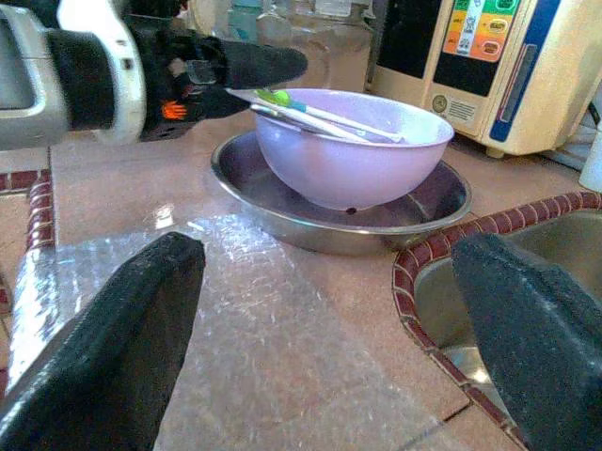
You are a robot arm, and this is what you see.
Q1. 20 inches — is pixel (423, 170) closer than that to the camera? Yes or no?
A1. yes

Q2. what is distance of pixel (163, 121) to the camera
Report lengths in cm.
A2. 19.5

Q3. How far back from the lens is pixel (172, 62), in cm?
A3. 19.2

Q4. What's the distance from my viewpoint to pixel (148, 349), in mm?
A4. 65

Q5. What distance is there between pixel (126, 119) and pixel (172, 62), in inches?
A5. 1.5

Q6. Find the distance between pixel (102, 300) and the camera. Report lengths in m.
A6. 0.064

